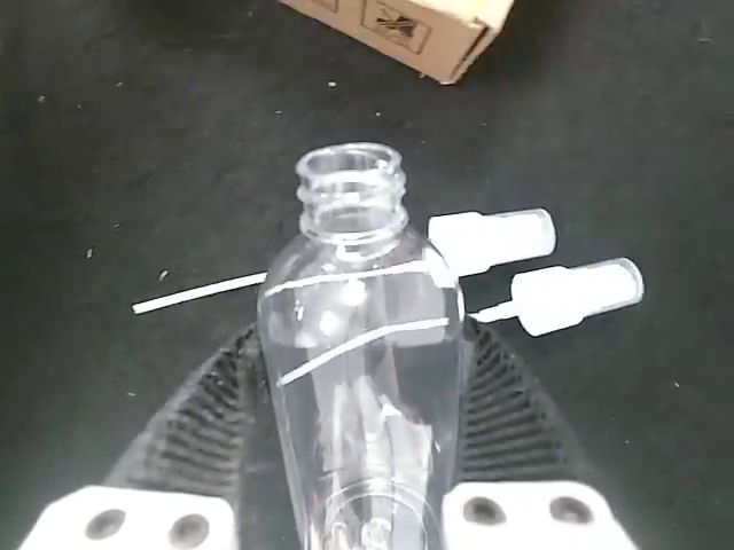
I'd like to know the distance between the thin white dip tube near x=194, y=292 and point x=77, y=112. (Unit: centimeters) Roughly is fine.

8

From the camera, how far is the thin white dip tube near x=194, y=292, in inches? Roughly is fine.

8

